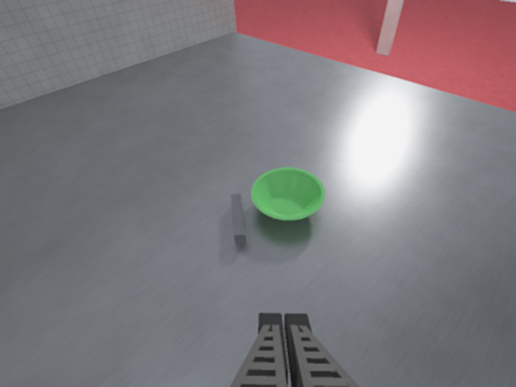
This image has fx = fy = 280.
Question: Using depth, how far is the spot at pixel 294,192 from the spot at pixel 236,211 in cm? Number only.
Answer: 8.2

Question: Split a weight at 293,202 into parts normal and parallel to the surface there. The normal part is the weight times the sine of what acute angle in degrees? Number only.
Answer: 90

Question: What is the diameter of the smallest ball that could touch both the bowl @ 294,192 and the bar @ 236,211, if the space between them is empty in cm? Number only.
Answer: 1.5

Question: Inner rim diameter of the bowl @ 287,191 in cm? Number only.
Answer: 7.8

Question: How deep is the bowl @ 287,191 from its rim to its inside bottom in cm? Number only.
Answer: 2.1

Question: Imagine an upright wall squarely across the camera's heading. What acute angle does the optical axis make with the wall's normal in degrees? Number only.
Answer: 45

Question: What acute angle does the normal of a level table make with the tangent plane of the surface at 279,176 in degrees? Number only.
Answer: 40

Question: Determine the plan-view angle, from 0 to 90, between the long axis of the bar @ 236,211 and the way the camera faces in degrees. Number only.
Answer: 3

